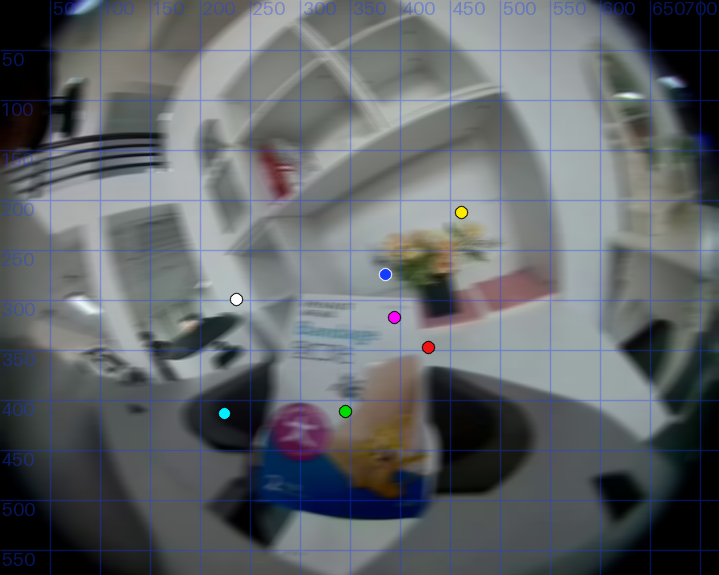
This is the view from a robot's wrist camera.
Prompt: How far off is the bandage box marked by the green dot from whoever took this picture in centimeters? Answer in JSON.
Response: {"estimate_cm": 5.7}

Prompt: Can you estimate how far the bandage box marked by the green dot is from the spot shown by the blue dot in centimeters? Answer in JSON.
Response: {"estimate_cm": 63.4}

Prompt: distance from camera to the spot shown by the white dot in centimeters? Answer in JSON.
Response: {"estimate_cm": 116.0}

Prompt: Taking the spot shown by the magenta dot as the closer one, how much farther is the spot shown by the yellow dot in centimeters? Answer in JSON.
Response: {"estimate_cm": 40.4}

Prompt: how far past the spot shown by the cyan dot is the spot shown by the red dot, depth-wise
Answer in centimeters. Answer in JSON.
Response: {"estimate_cm": 36.9}

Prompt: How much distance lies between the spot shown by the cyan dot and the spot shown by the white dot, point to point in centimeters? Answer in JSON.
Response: {"estimate_cm": 142.2}

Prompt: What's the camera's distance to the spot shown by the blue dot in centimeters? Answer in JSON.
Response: {"estimate_cm": 66.9}

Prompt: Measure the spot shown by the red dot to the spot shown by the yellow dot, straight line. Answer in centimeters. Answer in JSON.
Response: {"estimate_cm": 44.7}

